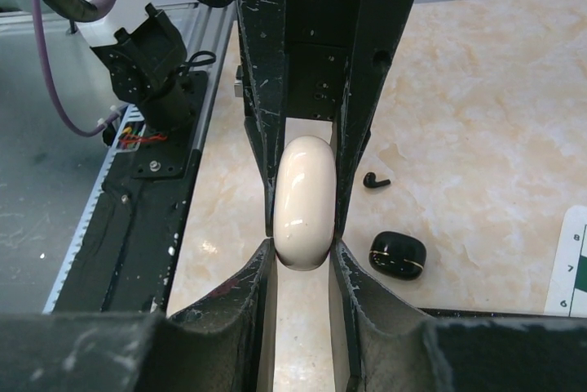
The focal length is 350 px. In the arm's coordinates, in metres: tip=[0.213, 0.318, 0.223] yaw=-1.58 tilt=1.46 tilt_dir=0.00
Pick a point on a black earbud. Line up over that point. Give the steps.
Black earbud: pixel (371, 183)
Going straight down, the gripper lands at: (305, 247)
Offset right in the image ≈ 0.057 m
Offset up in the image ≈ 0.171 m
Image right, in the arm's axes = (cos(yaw), sin(yaw)) = (cos(-1.58), sin(-1.58)) = (-0.009, -1.000)
Image up, in the arm's axes = (-sin(yaw), cos(yaw)) = (1.000, -0.009)
Move = offset right × image right + offset up × image up = 0.057 × (-0.009, -1.000) + 0.171 × (1.000, -0.009) = (0.170, -0.059) m
Goal = tip + move = (0.213, 0.318) + (0.170, -0.059) = (0.383, 0.259) m
Distance to move = √(0.170² + (-0.059)²) = 0.180 m
Lined up before the move (within 0.02 m)? 0.180 ≥ 0.02, so no
